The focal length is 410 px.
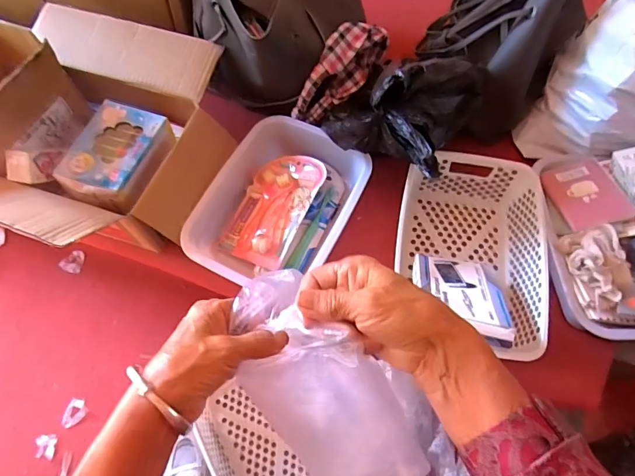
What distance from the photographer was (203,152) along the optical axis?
2.211 feet

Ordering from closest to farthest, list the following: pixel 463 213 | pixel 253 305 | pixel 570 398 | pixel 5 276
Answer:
pixel 253 305
pixel 570 398
pixel 463 213
pixel 5 276

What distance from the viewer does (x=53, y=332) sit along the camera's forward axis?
32.43 inches

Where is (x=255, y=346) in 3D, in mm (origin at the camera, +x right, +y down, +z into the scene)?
(-46, 80, 308)

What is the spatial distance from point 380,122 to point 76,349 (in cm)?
73.3

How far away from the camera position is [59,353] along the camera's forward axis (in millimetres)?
815

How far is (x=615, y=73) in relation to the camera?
0.58 meters

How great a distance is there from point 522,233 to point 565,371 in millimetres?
208

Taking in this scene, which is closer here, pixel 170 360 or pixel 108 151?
pixel 170 360

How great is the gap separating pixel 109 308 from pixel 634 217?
0.93 metres

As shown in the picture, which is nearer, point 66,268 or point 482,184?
point 482,184

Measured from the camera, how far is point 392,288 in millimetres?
277

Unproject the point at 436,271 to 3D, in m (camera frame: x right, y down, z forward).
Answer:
(0.170, 0.048, 0.592)

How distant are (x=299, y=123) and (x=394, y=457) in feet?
1.79

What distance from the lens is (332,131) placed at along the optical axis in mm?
634

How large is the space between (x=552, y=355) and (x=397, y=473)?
36.5 cm

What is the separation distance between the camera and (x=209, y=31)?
2.295 feet

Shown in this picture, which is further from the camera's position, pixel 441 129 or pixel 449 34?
pixel 449 34

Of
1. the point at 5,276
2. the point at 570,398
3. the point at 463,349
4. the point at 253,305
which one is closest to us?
the point at 463,349

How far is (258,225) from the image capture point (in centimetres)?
66.7

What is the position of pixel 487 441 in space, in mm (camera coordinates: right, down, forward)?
(107, 129, 262)

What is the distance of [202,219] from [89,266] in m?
0.38

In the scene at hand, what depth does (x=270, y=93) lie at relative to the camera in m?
0.69
